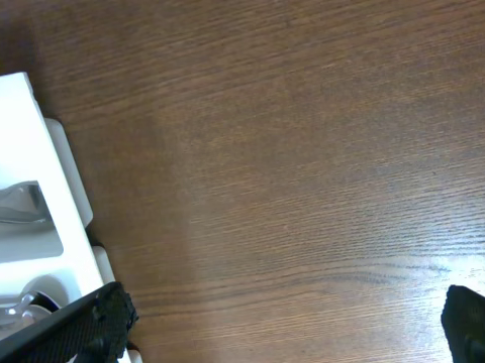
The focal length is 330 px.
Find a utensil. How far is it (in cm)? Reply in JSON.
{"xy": [12, 205], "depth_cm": 25.8}
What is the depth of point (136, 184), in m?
0.25
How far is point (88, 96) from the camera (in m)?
0.24
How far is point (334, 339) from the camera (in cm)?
27.6
